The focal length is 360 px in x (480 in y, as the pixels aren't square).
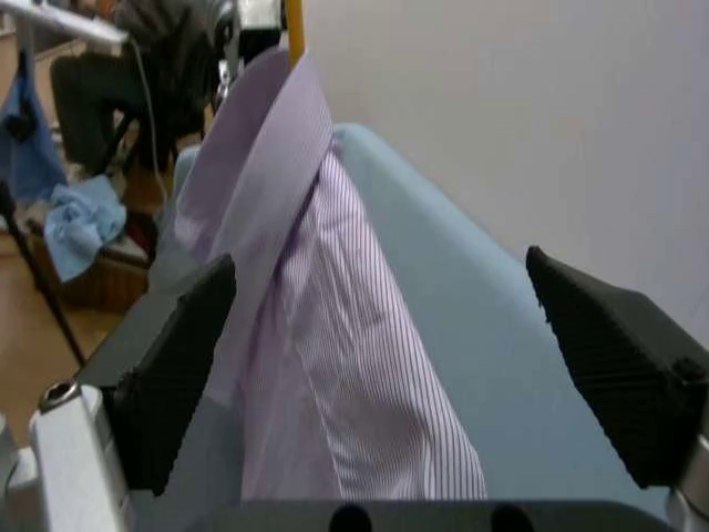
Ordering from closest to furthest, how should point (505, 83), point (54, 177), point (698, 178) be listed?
point (698, 178)
point (505, 83)
point (54, 177)

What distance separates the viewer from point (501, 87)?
0.867m

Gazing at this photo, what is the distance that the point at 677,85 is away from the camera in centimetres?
55.8

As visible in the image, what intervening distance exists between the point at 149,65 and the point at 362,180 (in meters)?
1.187

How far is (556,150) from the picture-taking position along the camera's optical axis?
2.363 ft

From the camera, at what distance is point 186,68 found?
1.816 metres

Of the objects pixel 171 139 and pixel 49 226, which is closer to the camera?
pixel 49 226

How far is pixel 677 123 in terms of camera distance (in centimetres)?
55.2

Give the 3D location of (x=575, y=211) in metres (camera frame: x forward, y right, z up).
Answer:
(0.668, 0.420, 0.080)

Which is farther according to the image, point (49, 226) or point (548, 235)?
point (49, 226)

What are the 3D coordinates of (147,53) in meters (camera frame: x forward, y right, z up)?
(1.684, -0.965, 0.762)

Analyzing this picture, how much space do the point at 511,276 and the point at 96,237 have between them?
4.067 feet

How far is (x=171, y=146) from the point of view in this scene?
6.527 feet

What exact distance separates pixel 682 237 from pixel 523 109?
1.242 feet

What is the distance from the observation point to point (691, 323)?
0.502 metres

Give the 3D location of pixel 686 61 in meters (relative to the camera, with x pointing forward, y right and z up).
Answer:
(0.554, 0.522, 0.241)

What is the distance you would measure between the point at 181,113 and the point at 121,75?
0.316 meters

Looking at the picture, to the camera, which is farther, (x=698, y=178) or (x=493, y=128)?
(x=493, y=128)

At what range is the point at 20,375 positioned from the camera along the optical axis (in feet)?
3.343

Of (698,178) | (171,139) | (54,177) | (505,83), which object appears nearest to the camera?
(698,178)

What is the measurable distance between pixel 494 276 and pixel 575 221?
0.567 ft

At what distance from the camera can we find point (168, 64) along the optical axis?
1753mm

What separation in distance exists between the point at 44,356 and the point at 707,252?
1559 millimetres
